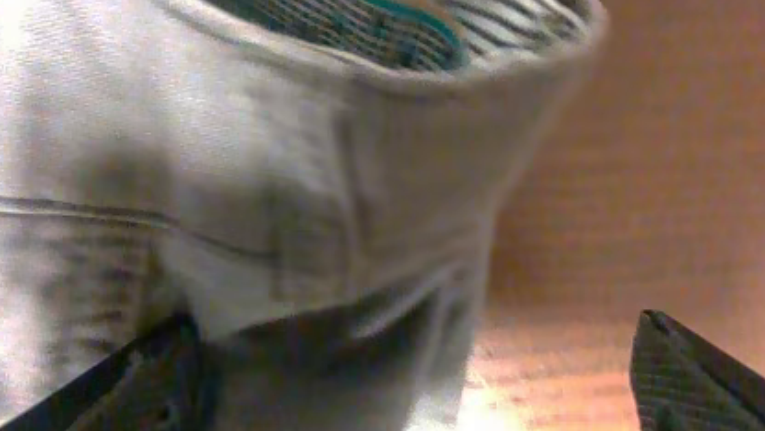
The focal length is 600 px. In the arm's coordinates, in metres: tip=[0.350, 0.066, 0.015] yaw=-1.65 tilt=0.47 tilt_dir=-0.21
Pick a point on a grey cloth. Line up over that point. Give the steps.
Grey cloth: at (135, 148)
Spot straight below the gripper: (402, 328)
Error right in the image ≈ -0.051 m
Error up in the image ≈ 0.035 m
Image right, in the arm's axes = (cos(yaw), sin(yaw)) = (cos(-1.65), sin(-1.65)) = (-0.079, -0.997)
Image up, in the arm's axes = (-sin(yaw), cos(yaw)) = (0.997, -0.079)
Move = error right × image right + error up × image up = -0.051 × (-0.079, -0.997) + 0.035 × (0.997, -0.079) = (0.039, 0.048) m
Target = tip + move = (0.350, 0.066) + (0.039, 0.048) = (0.389, 0.114) m
Length of the move = √(0.039² + 0.048²) = 0.062 m
Lined up before moving (within 0.02 m)? 0.062 ≥ 0.02, so no
